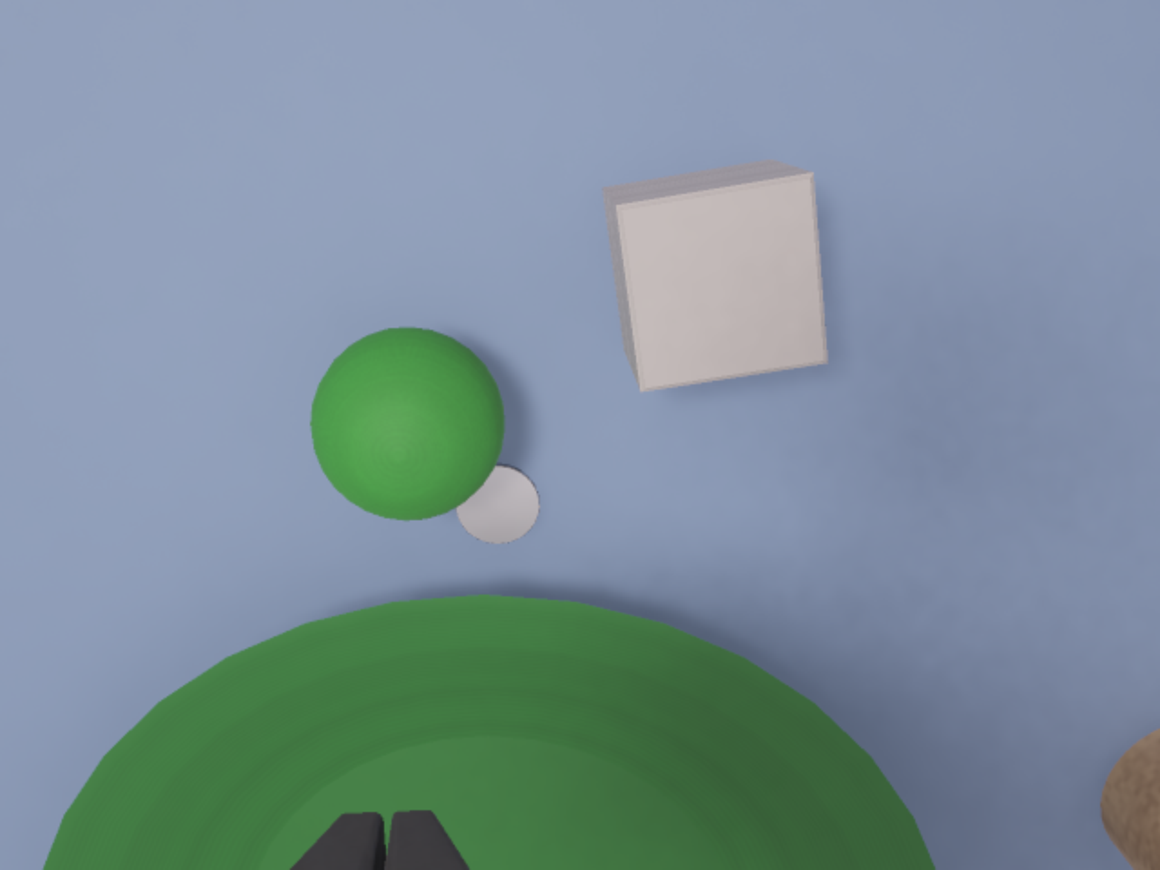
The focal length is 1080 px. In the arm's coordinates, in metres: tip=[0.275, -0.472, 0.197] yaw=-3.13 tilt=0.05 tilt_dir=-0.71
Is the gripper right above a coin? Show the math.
Coin: at (501, 506)
Spot straight below the gripper: (457, 441)
Gap right in the picture: about 0.008 m
Gap up in the picture: about -0.027 m
Picture right, in the arm's axes = (cos(yaw), sin(yaw)) = (cos(-3.13), sin(-3.13)) = (-1.000, -0.012)
Picture up, in the arm's axes = (-sin(yaw), cos(yaw)) = (0.012, -1.000)
Move = gap right * picture right + gap up * picture up = 0.008 * (-1.000, -0.012) + (-0.027) * (0.012, -1.000) = (-0.008, 0.027) m
Goal = tip + move = (0.275, -0.472) + (-0.008, 0.027) = (0.267, -0.445) m
Distance to move = sqrt((-0.008)^2 + 0.027^2) = 0.028 m
Lined up (within 0.02 m)? 0.028 >= 0.02, so no
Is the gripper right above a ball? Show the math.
Ball: at (406, 423)
Spot straight below the gripper: (457, 441)
Gap right in the picture: about -0.009 m
Gap up in the picture: about 0.005 m
Picture right, in the arm's axes = (cos(yaw), sin(yaw)) = (cos(-3.13), sin(-3.13)) = (-1.000, -0.012)
Picture up, in the arm's axes = (-sin(yaw), cos(yaw)) = (0.012, -1.000)
Move = gap right * picture right + gap up * picture up = -0.009 * (-1.000, -0.012) + 0.005 * (0.012, -1.000) = (0.009, -0.005) m
Goal = tip + move = (0.275, -0.472) + (0.009, -0.005) = (0.284, -0.477) m
Distance to move = sqrt(0.009^2 + (-0.005)^2) = 0.010 m
Lined up (within 0.02 m)? 0.010 < 0.02, so yes
